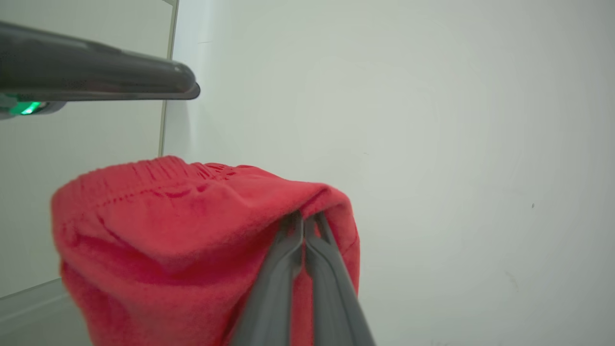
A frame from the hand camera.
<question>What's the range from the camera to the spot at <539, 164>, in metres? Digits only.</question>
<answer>0.424</answer>
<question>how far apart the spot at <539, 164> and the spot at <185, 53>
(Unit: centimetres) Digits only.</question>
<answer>112.5</answer>
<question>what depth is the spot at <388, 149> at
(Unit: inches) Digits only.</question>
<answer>22.4</answer>
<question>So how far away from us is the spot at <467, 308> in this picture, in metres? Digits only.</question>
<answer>0.523</answer>
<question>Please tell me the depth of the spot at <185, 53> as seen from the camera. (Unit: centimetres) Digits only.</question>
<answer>87.8</answer>
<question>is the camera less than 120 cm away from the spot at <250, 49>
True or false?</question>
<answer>true</answer>
